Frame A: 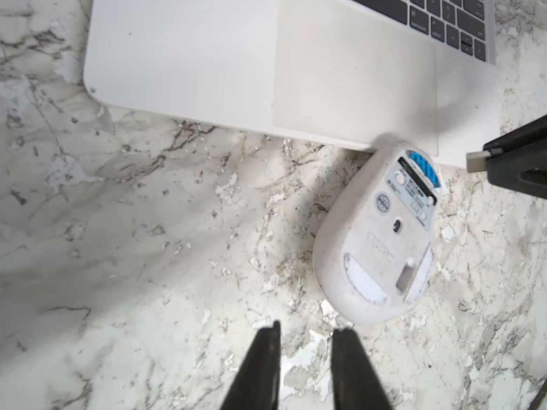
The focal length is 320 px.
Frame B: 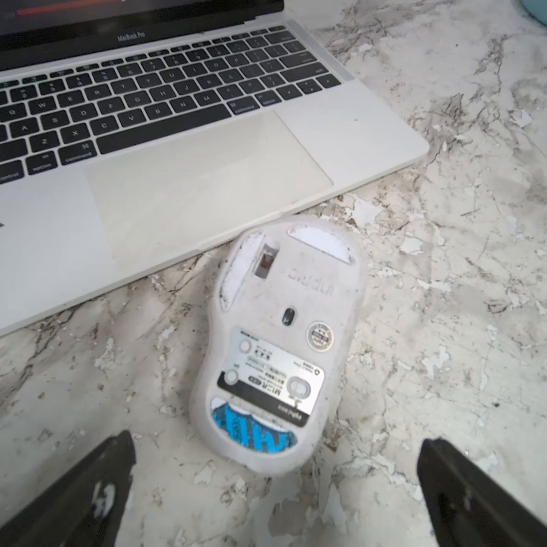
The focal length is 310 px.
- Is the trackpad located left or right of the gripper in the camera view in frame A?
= right
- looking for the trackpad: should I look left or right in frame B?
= left
